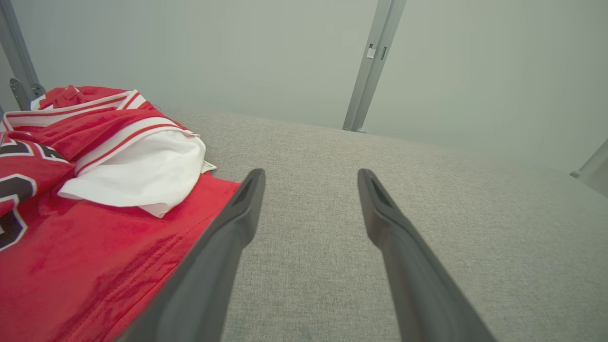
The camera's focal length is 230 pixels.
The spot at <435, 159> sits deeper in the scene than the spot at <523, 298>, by 205 millimeters.
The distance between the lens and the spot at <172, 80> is 666 millimeters.
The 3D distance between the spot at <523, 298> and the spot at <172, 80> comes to 832 millimeters.
